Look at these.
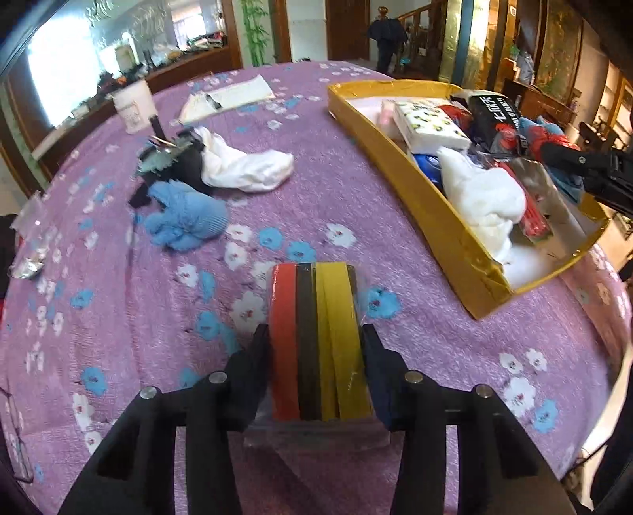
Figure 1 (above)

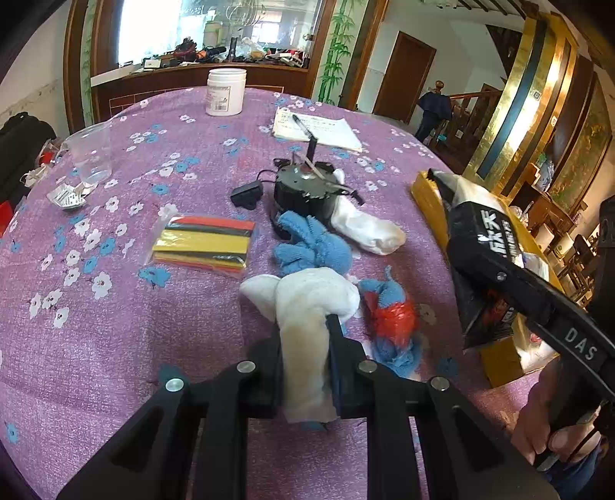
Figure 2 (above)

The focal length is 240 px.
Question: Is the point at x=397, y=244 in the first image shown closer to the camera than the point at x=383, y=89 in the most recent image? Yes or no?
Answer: Yes.

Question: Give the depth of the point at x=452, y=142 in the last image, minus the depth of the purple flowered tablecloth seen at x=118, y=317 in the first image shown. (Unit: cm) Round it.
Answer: 252 centimeters.

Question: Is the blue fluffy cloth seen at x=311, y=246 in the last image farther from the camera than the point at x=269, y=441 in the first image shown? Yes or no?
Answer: Yes.

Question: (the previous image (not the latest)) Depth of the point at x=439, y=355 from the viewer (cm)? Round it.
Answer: 12 centimeters.

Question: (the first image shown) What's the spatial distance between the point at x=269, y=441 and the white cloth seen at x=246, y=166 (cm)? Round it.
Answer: 18 centimeters.

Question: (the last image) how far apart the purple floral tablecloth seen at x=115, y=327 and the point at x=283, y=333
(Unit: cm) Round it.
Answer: 13 centimeters.

